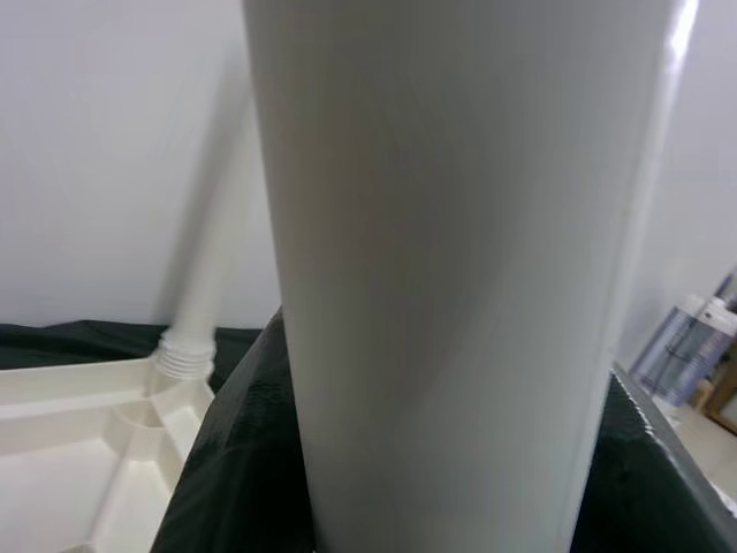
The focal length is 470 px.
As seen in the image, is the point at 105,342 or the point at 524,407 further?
the point at 105,342

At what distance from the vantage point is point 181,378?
42.0 cm

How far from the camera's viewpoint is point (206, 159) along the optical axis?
0.423m

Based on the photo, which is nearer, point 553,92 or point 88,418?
point 553,92

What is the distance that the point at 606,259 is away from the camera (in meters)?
0.051

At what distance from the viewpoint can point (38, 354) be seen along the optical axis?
40.6 cm

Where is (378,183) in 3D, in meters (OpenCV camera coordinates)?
(0.001, -0.009, 0.047)

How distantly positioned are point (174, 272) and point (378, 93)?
1.456 ft

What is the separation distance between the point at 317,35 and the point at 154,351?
461mm

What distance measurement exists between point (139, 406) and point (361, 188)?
0.449 meters

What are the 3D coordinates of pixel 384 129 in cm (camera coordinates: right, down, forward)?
(0.1, -1.4, 4.5)

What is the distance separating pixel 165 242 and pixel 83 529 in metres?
0.235

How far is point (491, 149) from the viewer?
44 millimetres

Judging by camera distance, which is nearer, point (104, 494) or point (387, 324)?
point (387, 324)

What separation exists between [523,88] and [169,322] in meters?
0.478

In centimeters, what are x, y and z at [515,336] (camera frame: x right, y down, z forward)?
(1.6, 0.7, 5.2)

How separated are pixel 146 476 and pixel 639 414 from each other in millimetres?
412

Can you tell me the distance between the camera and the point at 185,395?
0.421 meters

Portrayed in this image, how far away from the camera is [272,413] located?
0.202 ft

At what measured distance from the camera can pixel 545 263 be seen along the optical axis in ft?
0.160

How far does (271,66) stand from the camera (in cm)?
4.9
